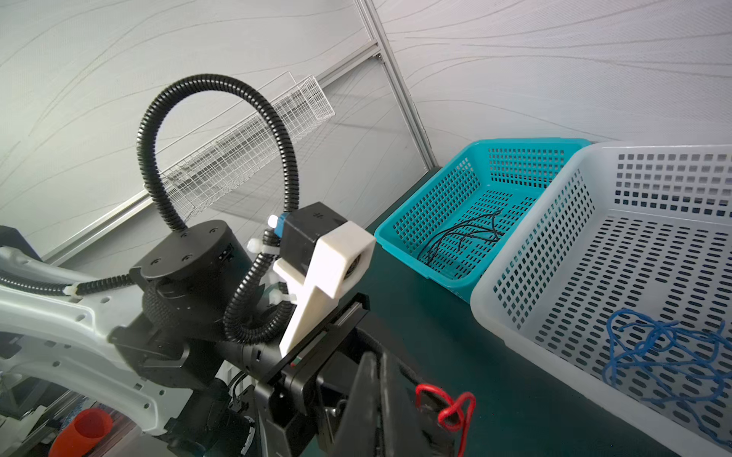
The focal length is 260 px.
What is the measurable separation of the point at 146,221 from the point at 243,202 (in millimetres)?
199

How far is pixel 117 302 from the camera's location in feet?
0.771

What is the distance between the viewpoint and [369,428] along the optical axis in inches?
2.44

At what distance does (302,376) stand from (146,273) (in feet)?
0.395

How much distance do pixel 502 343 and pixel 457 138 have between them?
1.762 feet

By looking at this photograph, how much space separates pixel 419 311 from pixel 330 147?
0.489 metres

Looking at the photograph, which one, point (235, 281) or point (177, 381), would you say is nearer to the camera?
point (235, 281)

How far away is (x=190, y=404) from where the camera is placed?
0.371 meters

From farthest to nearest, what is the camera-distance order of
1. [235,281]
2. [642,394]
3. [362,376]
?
[642,394]
[235,281]
[362,376]

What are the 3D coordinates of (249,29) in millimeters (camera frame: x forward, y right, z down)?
(586, -298, -410)

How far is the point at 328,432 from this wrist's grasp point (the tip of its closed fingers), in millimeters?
93

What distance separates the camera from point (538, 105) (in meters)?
0.499

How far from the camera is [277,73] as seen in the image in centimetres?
63.1

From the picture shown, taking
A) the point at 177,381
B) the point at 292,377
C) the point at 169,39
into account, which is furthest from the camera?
the point at 169,39

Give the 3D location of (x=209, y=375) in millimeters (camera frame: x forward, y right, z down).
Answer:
(218, -145, 124)

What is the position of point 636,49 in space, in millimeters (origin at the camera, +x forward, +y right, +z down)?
(345, 347, -217)

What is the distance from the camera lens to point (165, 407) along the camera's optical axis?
34.7cm

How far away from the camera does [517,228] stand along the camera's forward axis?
0.362 m

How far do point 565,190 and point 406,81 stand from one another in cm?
54.0

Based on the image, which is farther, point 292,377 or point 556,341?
point 556,341

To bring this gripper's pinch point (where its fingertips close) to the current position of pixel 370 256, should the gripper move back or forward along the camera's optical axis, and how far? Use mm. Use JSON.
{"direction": "forward", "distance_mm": 49}

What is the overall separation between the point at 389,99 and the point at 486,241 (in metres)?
0.507

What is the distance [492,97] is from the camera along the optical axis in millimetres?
565

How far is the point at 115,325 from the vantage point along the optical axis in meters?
0.219

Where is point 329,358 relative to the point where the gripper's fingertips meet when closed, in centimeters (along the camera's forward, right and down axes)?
(6.0, -2.9, 2.8)

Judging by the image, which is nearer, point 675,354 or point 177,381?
point 177,381

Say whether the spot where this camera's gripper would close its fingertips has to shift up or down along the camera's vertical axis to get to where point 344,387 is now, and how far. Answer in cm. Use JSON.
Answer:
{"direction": "down", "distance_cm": 3.6}
